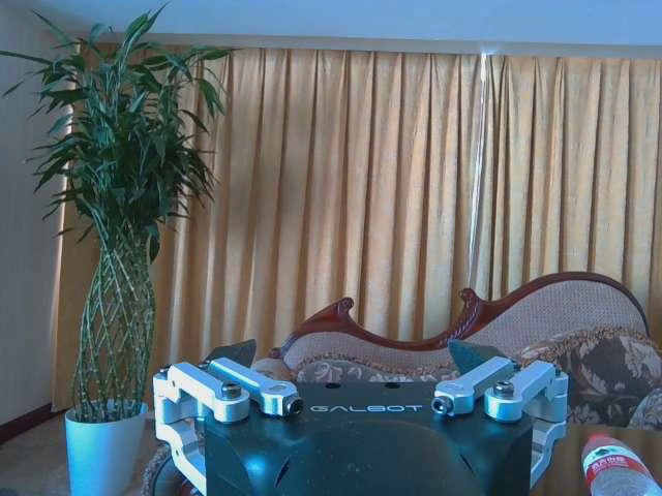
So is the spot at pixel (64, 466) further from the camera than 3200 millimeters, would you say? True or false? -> False.
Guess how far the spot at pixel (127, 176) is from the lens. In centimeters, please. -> ~173.6 centimeters.
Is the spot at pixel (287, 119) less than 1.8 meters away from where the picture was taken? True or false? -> False.
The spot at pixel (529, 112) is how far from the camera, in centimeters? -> ~243.9 centimeters.
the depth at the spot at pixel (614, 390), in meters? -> ~1.519 meters.
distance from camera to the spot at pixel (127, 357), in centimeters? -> ~186.8 centimeters.
